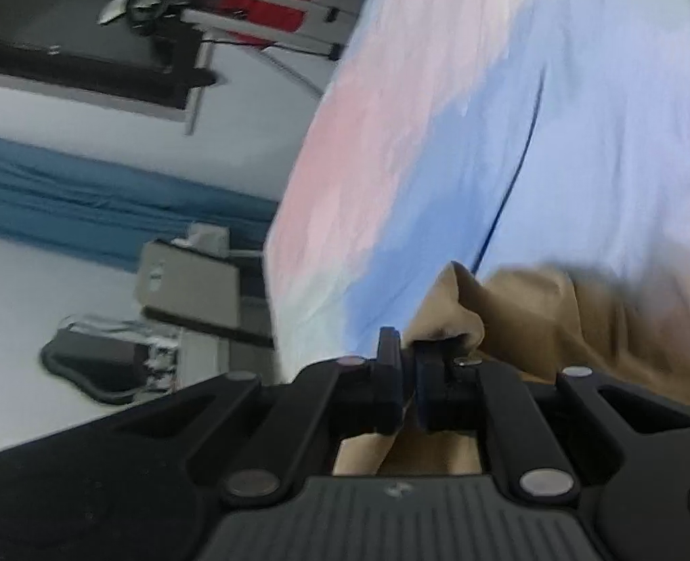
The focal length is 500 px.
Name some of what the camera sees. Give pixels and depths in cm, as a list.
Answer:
- sheet (630, 70): 23.0 cm

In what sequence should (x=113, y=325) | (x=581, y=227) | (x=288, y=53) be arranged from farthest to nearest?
(x=113, y=325)
(x=288, y=53)
(x=581, y=227)

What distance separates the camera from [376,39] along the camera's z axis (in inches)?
22.75

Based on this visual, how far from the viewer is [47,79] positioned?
1.714 m

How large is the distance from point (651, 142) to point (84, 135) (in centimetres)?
216.4

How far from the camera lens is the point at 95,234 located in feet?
6.923

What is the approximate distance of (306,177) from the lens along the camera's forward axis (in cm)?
73.0

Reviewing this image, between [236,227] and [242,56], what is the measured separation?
0.774 meters

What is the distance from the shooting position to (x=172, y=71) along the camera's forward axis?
71.60 inches

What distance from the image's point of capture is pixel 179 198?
2097 mm

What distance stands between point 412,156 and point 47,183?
2.001 m

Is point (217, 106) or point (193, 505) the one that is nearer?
point (193, 505)

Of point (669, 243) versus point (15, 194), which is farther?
point (15, 194)

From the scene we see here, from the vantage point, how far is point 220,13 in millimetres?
1087

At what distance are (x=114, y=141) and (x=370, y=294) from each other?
1844 millimetres

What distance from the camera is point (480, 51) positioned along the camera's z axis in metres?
0.367

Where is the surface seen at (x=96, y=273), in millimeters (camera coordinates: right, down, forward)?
(-1200, -5, 2209)

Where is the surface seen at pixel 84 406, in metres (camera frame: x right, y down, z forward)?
(-1.003, 0.504, 1.704)
